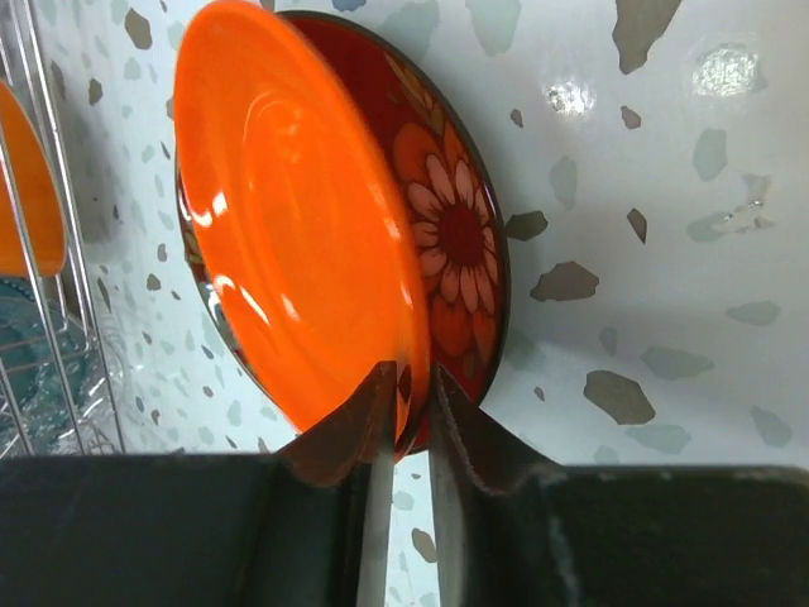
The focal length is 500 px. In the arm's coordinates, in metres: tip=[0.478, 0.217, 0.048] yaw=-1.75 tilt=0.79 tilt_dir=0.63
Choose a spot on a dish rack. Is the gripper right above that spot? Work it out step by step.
Dish rack: pixel (68, 414)
Going straight down, the gripper lands at: (466, 335)
Error right in the picture ≈ -0.328 m
Error up in the picture ≈ -0.141 m
Picture right, in the arm's axes = (cos(yaw), sin(yaw)) = (cos(-1.75), sin(-1.75)) = (-0.178, -0.984)
Picture up, in the arm's axes = (-sin(yaw), cos(yaw)) = (0.984, -0.178)
Move = error right · picture right + error up · picture up = -0.328 · (-0.178, -0.984) + (-0.141) · (0.984, -0.178) = (-0.080, 0.348) m
Target = tip + move = (0.478, 0.217) + (-0.080, 0.348) = (0.398, 0.565) m
Length of the move = √((-0.080)² + 0.348²) = 0.357 m
Lined up (within 0.02 m)? 0.357 ≥ 0.02, so no
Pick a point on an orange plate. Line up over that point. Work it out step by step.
Orange plate: pixel (296, 208)
Going straight down, the gripper lands at: (466, 335)
Error right in the picture ≈ -0.063 m
Error up in the picture ≈ 0.040 m
Picture right, in the arm's axes = (cos(yaw), sin(yaw)) = (cos(-1.75), sin(-1.75)) = (-0.178, -0.984)
Picture up, in the arm's axes = (-sin(yaw), cos(yaw)) = (0.984, -0.178)
Move = error right · picture right + error up · picture up = -0.063 · (-0.178, -0.984) + 0.040 · (0.984, -0.178) = (0.051, 0.055) m
Target = tip + move = (0.478, 0.217) + (0.051, 0.055) = (0.529, 0.272) m
Length of the move = √(0.051² + 0.055²) = 0.075 m
Lined up before moving (within 0.02 m)? 0.075 ≥ 0.02, so no
